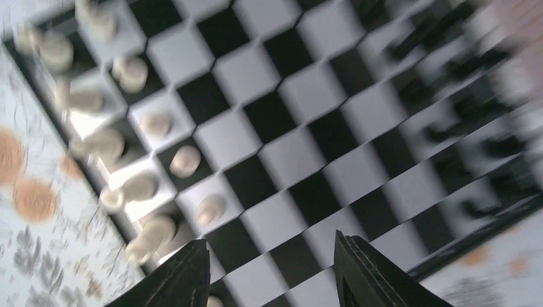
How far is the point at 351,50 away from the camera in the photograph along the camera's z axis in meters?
0.186

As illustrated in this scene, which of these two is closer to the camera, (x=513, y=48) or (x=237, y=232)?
(x=237, y=232)

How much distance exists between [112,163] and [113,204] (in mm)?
46

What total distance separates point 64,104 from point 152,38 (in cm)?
6.6

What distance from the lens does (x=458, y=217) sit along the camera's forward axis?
0.196 meters

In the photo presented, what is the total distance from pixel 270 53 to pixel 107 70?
0.106m

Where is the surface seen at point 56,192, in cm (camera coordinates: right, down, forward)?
(-15.2, 2.6, 19.1)

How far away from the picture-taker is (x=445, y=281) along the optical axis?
0.214 metres

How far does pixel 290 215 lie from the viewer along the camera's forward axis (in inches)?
7.33

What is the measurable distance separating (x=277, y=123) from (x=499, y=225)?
17.9cm

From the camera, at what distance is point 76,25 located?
173 millimetres

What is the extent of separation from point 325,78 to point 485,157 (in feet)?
0.423

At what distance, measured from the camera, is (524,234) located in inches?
8.58

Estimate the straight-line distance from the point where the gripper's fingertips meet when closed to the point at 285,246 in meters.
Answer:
0.096

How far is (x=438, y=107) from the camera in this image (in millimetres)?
191

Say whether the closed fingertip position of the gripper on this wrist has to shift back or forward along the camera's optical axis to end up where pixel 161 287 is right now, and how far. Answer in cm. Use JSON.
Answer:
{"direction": "back", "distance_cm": 3.4}

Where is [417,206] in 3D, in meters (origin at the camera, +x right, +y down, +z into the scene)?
(0.102, 0.036, 0.193)

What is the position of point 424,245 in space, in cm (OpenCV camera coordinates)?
(10.9, 6.4, 19.5)

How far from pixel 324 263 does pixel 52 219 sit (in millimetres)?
194

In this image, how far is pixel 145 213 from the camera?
0.179 meters

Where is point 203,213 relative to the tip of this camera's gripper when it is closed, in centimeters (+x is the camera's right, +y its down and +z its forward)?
(-4.2, 0.0, 6.4)

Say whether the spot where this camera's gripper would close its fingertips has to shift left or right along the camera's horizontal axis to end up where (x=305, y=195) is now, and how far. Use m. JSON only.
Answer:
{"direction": "right", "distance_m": 0.020}

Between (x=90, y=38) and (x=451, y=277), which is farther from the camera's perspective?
(x=451, y=277)

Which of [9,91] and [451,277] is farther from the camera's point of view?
[451,277]

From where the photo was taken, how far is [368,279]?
0.068m
